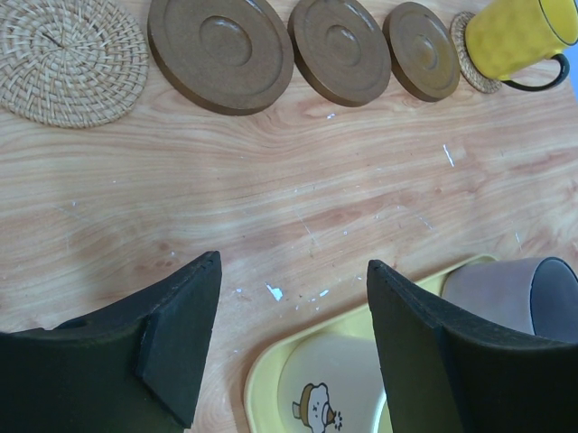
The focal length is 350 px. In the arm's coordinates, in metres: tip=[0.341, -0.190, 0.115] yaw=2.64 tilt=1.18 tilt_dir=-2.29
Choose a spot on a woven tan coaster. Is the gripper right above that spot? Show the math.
Woven tan coaster: at (75, 54)
Going straight down, the gripper lands at: (220, 278)
Gap right in the picture ≈ -0.105 m
Gap up in the picture ≈ 0.126 m
Picture right, in the arm's axes = (cos(yaw), sin(yaw)) = (cos(2.64), sin(2.64)) = (-0.877, 0.481)
Picture up, in the arm's axes = (-sin(yaw), cos(yaw)) = (-0.481, -0.877)
Move = gap right · picture right + gap up · picture up = -0.105 · (-0.877, 0.481) + 0.126 · (-0.481, -0.877) = (0.031, -0.161) m
Goal = tip + move = (0.341, -0.190) + (0.031, -0.161) = (0.372, -0.351) m
Length of the move = √(0.031² + (-0.161)²) = 0.164 m
Lined up (within 0.02 m)? 0.164 ≥ 0.02, so no
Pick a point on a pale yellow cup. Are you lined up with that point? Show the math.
Pale yellow cup: at (517, 33)
Going straight down, the gripper lands at: (220, 278)
Gap right in the picture ≈ 0.282 m
Gap up in the picture ≈ 0.274 m
Picture right, in the arm's axes = (cos(yaw), sin(yaw)) = (cos(2.64), sin(2.64)) = (-0.877, 0.481)
Picture up, in the arm's axes = (-sin(yaw), cos(yaw)) = (-0.481, -0.877)
Move = gap right · picture right + gap up · picture up = 0.282 · (-0.877, 0.481) + 0.274 · (-0.481, -0.877) = (-0.379, -0.105) m
Goal = tip + move = (0.341, -0.190) + (-0.379, -0.105) = (-0.038, -0.295) m
Length of the move = √((-0.379)² + (-0.105)²) = 0.393 m
Lined up (within 0.02 m)? 0.393 ≥ 0.02, so no
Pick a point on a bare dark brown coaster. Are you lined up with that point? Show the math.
Bare dark brown coaster: at (424, 56)
Going straight down, the gripper lands at: (220, 278)
Gap right in the picture ≈ 0.201 m
Gap up in the picture ≈ 0.249 m
Picture right, in the arm's axes = (cos(yaw), sin(yaw)) = (cos(2.64), sin(2.64)) = (-0.877, 0.481)
Picture up, in the arm's axes = (-sin(yaw), cos(yaw)) = (-0.481, -0.877)
Move = gap right · picture right + gap up · picture up = 0.201 · (-0.877, 0.481) + 0.249 · (-0.481, -0.877) = (-0.296, -0.122) m
Goal = tip + move = (0.341, -0.190) + (-0.296, -0.122) = (0.045, -0.312) m
Length of the move = √((-0.296)² + (-0.122)²) = 0.320 m
Lined up (within 0.02 m)? 0.320 ≥ 0.02, so no
